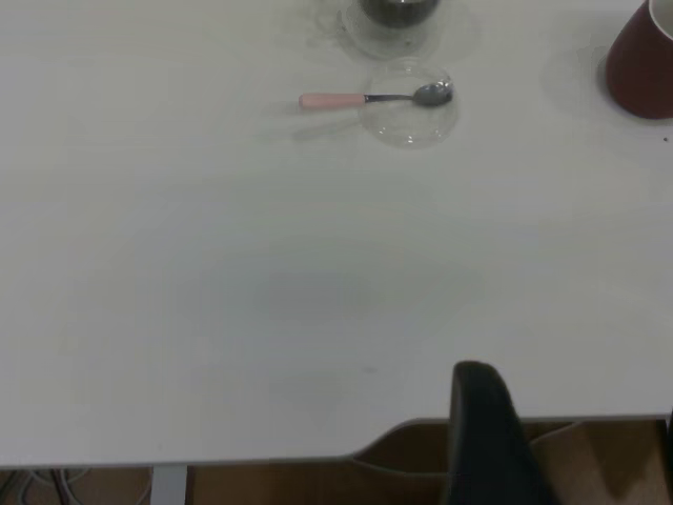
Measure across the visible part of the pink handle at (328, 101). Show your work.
True size ≈ 5.7 cm
Opposite edges: (300, 101), (364, 101)
Apparent size = 364 - 300 = 64 px
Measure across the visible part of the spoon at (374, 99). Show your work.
True size ≈ 13.6 cm
Opposite edges: (301, 106), (452, 93)
Apparent size = √((452 - 301)² + (106 - 93)²) = 152 px
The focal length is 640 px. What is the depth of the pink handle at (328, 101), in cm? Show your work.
Distance = focal length × true size / apparent size = 640 × 5.7 / 64 = 57.0 cm
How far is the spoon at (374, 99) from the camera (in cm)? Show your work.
Distance = focal length × true size / apparent size = 640 × 13.6 / 152 = 57.3 cm
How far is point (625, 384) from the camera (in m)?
0.48
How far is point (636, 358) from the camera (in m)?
0.49
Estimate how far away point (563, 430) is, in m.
1.22
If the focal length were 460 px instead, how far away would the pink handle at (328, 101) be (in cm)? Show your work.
Distance = focal length × true size / apparent size = 460 × 5.7 / 64 = 41.0 cm
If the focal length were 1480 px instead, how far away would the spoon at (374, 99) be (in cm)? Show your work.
Distance = focal length × true size / apparent size = 1480 × 13.6 / 152 = 132.4 cm
